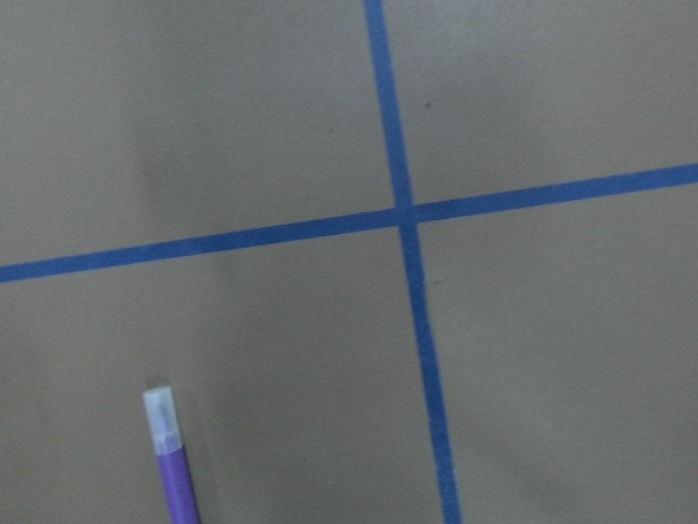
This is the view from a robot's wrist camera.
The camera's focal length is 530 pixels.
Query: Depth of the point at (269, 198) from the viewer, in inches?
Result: That's 11.6 inches.
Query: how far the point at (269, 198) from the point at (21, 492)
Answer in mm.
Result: I'd say 240 millimetres.
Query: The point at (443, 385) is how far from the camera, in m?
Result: The depth is 0.291 metres.
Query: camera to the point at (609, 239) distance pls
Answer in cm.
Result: Roughly 27.7 centimetres.
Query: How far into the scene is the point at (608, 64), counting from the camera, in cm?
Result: I'd say 27.0 centimetres.
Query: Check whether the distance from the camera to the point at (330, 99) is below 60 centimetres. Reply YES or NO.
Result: YES
